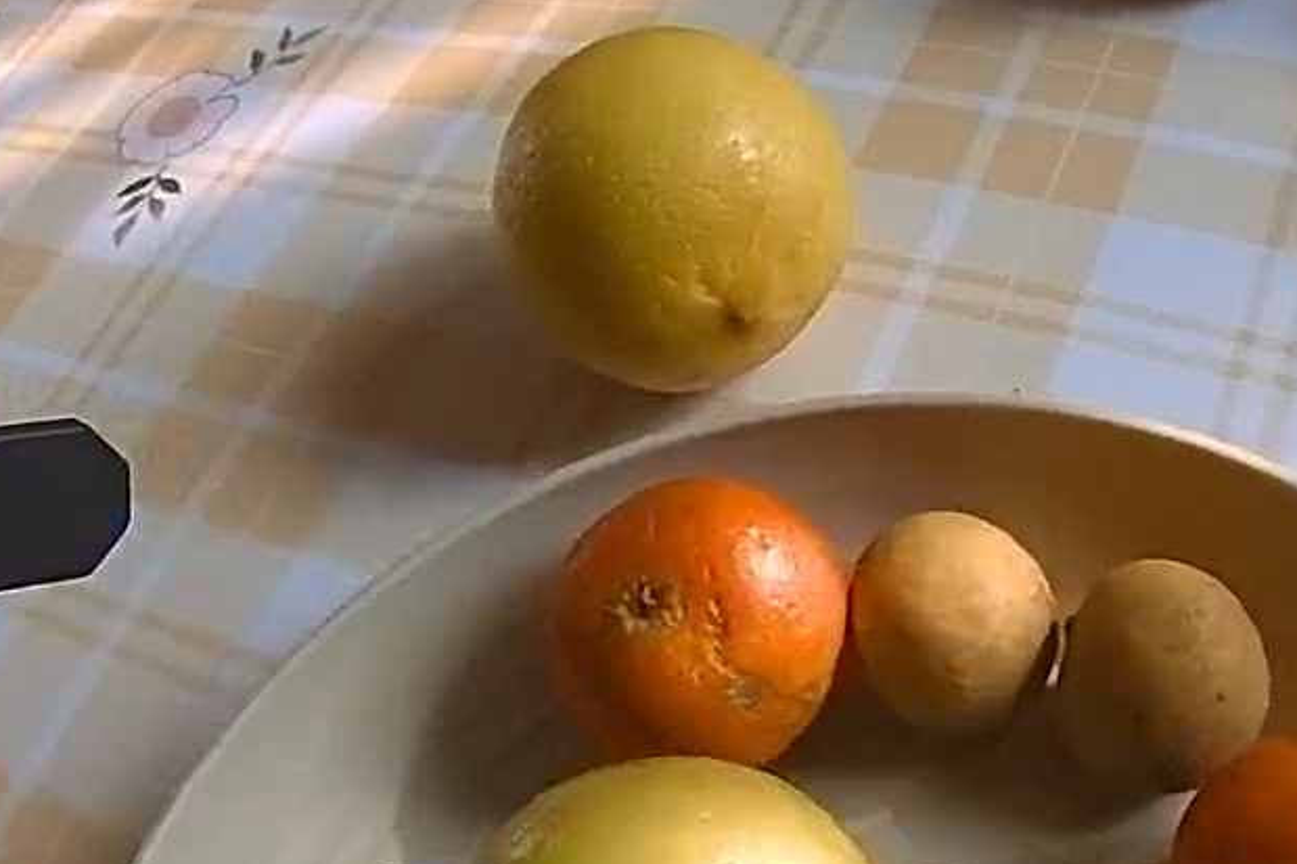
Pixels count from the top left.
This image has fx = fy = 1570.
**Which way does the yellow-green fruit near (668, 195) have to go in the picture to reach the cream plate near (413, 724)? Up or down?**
down

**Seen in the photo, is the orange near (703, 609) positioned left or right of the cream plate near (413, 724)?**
right

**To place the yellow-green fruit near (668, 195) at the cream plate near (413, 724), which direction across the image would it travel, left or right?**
left

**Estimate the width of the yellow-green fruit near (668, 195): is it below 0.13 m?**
yes

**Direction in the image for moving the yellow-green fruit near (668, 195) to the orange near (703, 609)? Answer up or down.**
down

